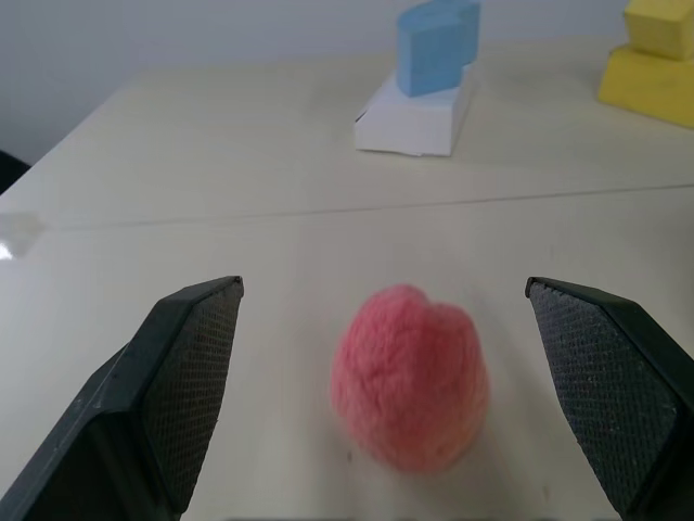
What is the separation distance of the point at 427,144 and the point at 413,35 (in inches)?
3.28

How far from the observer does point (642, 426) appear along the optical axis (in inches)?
2.50

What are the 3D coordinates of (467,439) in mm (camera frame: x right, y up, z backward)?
(41, -61, -146)

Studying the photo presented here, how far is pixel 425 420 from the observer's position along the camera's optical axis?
5.28 inches

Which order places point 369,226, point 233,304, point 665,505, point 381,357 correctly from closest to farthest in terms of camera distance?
1. point 665,505
2. point 233,304
3. point 381,357
4. point 369,226

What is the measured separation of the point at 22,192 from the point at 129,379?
16.01 inches

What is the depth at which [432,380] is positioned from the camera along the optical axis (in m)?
0.134

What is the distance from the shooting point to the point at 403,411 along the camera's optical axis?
13.4cm

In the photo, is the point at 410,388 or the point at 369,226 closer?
the point at 410,388

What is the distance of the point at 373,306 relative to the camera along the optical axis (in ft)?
0.495

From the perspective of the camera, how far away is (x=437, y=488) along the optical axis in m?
0.155

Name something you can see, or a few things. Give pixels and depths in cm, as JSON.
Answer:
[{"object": "pink-red peach", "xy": [410, 375], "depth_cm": 13.4}]

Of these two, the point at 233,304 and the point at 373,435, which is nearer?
the point at 233,304

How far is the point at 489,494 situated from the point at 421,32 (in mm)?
313

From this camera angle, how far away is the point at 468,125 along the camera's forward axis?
395mm

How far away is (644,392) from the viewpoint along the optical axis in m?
0.063

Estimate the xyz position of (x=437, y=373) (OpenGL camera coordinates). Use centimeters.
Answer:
(2.8, -3.5, -13.4)

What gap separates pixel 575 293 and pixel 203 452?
7.6 cm
